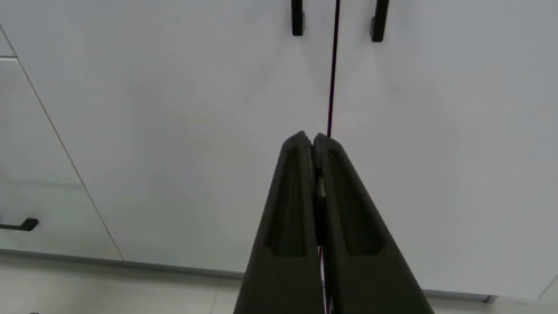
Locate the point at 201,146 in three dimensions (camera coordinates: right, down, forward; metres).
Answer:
(-0.104, -0.013, 0.492)

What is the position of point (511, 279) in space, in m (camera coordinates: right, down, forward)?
(0.386, 0.204, 0.596)

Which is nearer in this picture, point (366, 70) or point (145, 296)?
point (366, 70)

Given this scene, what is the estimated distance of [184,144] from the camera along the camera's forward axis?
493 millimetres

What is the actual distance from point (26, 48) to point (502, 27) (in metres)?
0.515

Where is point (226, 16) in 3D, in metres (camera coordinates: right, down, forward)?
(-0.053, -0.142, 0.371)

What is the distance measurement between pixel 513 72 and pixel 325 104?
196mm

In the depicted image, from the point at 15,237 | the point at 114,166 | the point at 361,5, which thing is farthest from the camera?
the point at 15,237

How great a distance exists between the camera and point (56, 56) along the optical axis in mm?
431

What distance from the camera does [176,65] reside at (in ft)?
1.367

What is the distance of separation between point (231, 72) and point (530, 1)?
29.8cm

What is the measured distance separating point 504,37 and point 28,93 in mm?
556

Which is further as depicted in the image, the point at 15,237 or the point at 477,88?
the point at 15,237

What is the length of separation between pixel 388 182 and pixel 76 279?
2.307 ft

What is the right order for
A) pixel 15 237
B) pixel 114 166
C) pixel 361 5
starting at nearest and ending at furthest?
pixel 361 5
pixel 114 166
pixel 15 237

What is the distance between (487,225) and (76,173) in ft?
2.019

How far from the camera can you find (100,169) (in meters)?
0.550

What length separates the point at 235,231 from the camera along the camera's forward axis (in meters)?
0.602

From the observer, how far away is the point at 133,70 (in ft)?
1.404

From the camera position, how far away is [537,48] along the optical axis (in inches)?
13.68

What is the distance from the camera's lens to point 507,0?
1.063 ft

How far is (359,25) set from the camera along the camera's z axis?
0.359 m
